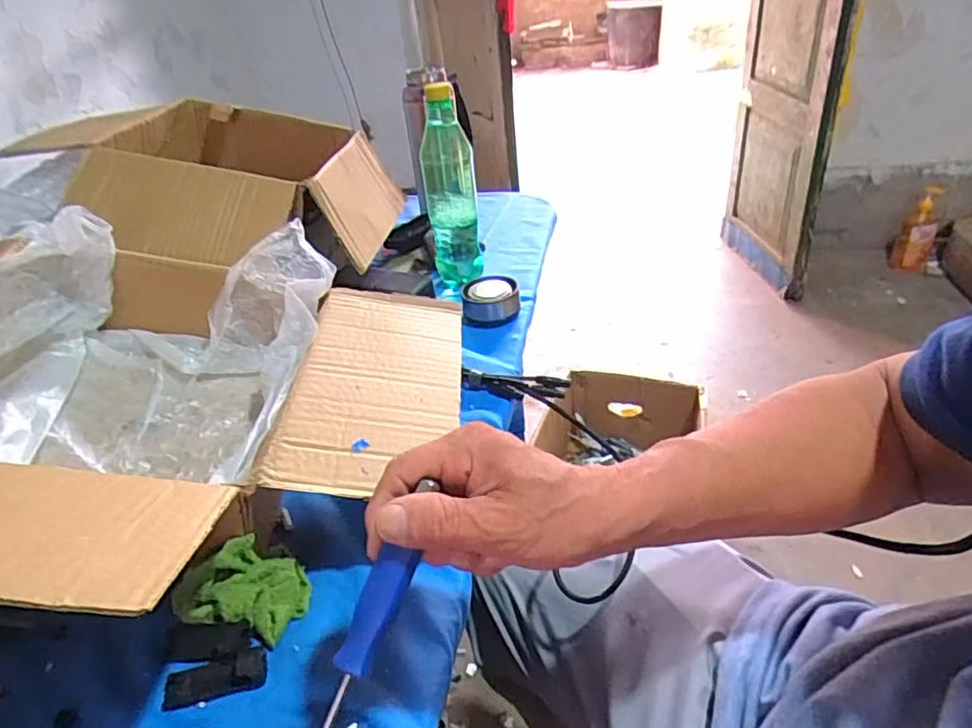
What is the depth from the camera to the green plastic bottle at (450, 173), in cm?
73.5
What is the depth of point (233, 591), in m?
0.373
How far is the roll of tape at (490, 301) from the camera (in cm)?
69.0
